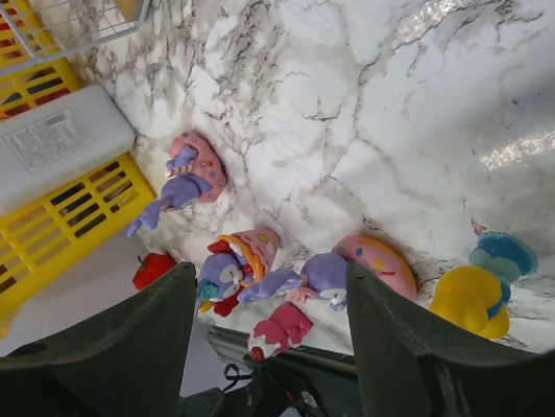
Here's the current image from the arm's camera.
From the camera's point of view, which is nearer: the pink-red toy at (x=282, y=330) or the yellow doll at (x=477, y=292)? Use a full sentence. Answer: When the pink-red toy at (x=282, y=330) and the yellow doll at (x=477, y=292) are compared by distance to the camera, the closer is the yellow doll.
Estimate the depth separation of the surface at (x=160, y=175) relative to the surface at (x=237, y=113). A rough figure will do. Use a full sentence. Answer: From the viewpoint, the surface at (x=160, y=175) is farther than the surface at (x=237, y=113) by approximately 20 cm.
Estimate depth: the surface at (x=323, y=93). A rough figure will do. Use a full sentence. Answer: The surface at (x=323, y=93) is at a depth of 22 cm.
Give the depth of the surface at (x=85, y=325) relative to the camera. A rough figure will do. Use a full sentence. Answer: In camera coordinates, the surface at (x=85, y=325) has a depth of 9 cm.
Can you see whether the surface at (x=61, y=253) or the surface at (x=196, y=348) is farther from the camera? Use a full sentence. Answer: Comparing how far the surface at (x=61, y=253) and the surface at (x=196, y=348) are from the camera, the farther is the surface at (x=196, y=348).
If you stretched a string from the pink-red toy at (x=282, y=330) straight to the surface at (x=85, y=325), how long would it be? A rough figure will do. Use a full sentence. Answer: The surface at (x=85, y=325) lies at a distance from the pink-red toy at (x=282, y=330) of about 32 cm.
